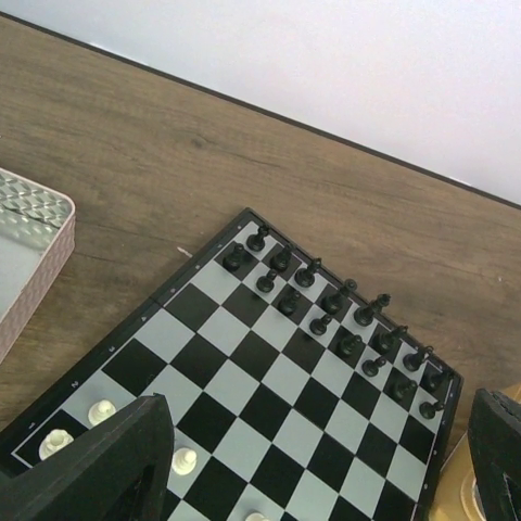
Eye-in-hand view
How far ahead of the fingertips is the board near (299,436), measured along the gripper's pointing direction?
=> about 165 mm
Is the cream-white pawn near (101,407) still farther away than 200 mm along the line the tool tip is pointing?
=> no
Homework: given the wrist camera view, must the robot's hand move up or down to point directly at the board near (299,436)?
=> down
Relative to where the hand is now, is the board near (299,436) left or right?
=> left
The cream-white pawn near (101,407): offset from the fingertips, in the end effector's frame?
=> left by 133 mm; down by 115 mm; forward by 124 mm
